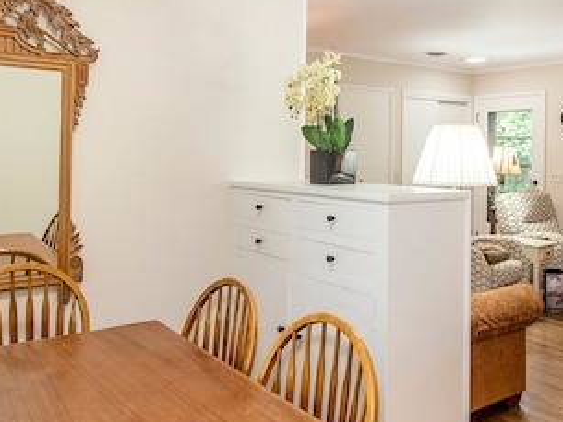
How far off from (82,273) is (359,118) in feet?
13.5

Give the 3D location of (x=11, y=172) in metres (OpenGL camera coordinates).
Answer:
(-1.09, 0.17, -2.50)

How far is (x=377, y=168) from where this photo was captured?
6.41 meters

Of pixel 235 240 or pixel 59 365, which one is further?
pixel 235 240

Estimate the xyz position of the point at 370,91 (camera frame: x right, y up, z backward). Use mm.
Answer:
(975, 1312, -6216)

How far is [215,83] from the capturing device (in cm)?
291

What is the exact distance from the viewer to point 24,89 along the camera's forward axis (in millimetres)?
2463

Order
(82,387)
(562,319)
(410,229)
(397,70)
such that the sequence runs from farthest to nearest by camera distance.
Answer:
(397,70) → (562,319) → (410,229) → (82,387)

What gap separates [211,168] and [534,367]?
8.21ft

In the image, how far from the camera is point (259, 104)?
10.0 feet

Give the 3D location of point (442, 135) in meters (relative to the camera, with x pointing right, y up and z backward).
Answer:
(0.78, 0.37, -2.73)

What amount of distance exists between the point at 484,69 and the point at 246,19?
4.85 m

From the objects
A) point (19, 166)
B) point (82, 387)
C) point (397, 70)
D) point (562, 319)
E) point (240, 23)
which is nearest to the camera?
point (82, 387)

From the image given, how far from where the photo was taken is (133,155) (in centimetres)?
272

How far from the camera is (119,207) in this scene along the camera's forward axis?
2708 millimetres

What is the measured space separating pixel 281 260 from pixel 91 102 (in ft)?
3.55

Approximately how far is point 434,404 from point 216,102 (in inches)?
67.4

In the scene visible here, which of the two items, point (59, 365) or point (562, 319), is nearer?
point (59, 365)

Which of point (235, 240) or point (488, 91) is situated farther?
point (488, 91)

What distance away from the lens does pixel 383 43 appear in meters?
5.46

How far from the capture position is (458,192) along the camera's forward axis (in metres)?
2.23

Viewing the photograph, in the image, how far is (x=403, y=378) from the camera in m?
2.13

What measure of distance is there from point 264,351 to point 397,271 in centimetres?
101
